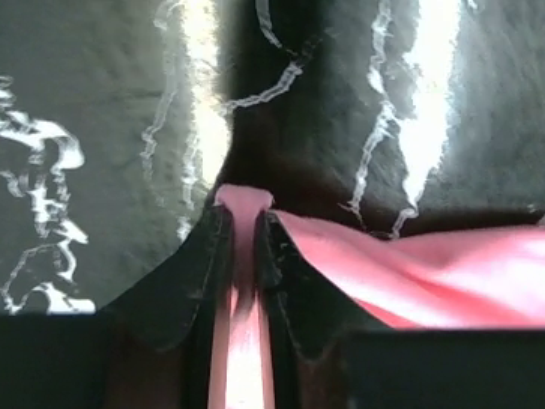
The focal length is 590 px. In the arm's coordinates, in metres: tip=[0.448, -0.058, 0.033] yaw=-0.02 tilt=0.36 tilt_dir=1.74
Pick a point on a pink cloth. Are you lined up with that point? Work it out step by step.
Pink cloth: at (523, 275)
Going straight down, the gripper lands at: (245, 220)
Gap right in the picture ≈ 0.076 m
Gap up in the picture ≈ -0.019 m
Picture right, in the arm's axes = (cos(yaw), sin(yaw)) = (cos(-0.02), sin(-0.02)) = (1.000, -0.020)
Picture up, in the arm's axes = (-sin(yaw), cos(yaw)) = (0.020, 1.000)
Move = gap right × picture right + gap up × picture up = 0.076 × (1.000, -0.020) + (-0.019) × (0.020, 1.000) = (0.076, -0.021) m
Target = tip + move = (0.448, -0.058) + (0.076, -0.021) = (0.524, -0.079) m
Length of the move = √(0.076² + (-0.021)²) = 0.079 m
Lined up (within 0.02 m)? 0.079 ≥ 0.02, so no
